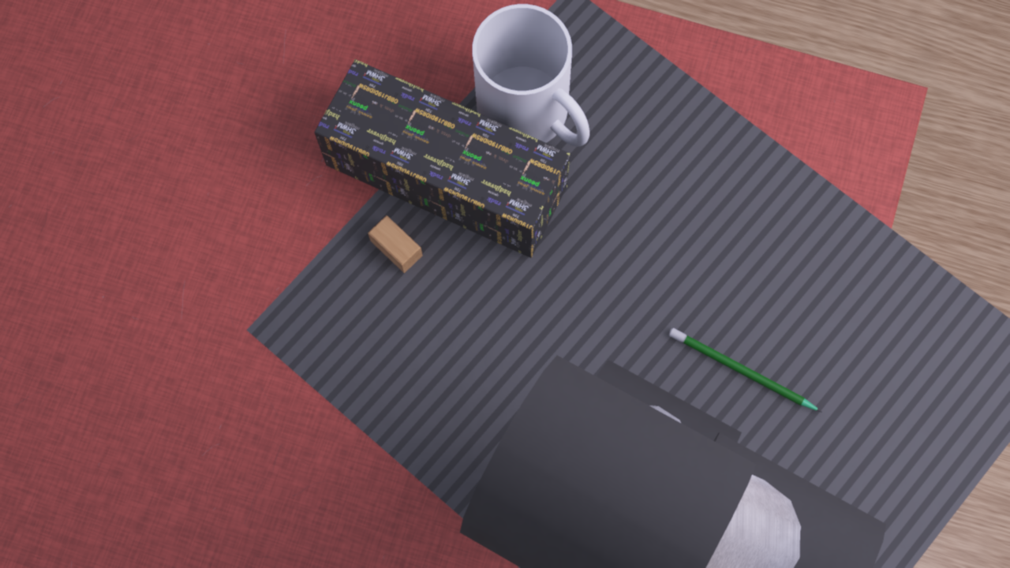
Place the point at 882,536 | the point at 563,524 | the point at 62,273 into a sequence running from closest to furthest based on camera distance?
1. the point at 563,524
2. the point at 882,536
3. the point at 62,273

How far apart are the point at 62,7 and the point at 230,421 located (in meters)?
0.409

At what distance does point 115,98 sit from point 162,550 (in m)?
0.394

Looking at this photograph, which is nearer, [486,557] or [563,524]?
[563,524]

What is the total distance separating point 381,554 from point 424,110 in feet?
1.164

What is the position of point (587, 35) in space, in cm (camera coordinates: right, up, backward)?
(7.2, 21.7, -124.9)

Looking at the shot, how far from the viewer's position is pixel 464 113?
3.770 feet

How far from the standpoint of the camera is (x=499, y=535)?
24.99 inches

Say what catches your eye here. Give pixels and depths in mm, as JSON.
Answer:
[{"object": "block", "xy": [395, 244], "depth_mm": 1171}, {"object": "box", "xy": [443, 158], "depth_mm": 1138}]

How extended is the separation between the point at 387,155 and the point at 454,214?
0.078 m

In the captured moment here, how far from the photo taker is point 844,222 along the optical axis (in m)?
1.196

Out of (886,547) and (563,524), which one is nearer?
(563,524)

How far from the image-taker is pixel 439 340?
46.13 inches

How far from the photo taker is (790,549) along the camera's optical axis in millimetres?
746

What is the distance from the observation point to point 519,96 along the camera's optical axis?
1.116 m

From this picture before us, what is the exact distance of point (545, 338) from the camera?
1.171m

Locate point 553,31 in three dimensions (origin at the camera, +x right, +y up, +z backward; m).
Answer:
(0.039, 0.203, -1.152)

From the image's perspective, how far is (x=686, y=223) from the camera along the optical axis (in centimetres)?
119.8
